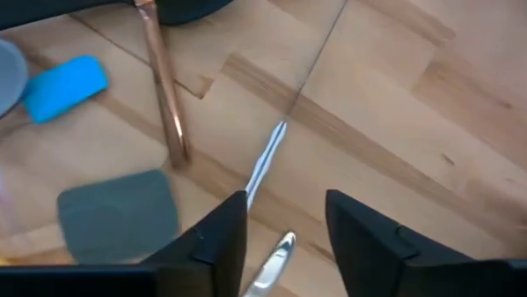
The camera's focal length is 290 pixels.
For the next grasp on the thin silver utensil at pixel (265, 167), shift left or shift right?
left

Would the gripper still be short of the thin silver utensil at pixel (265, 167) after advancing 14 cm in the direction it points?
no

The blue scraper at pixel (64, 87) is how far from the camera? Use cm.
20.6 cm

How much do I need to move up or down, in my own frame, to center the gripper on the blue scraper at pixel (64, 87)? Use cm.
up: 3.0 cm

How far do you have to raise or lower the gripper, in its own frame, to point straight at the grey scraper at pixel (117, 215)? Use cm.
down: 5.7 cm

From what the wrist cam shows, up or down to be dead-on the copper handle at pixel (161, 96)?
up

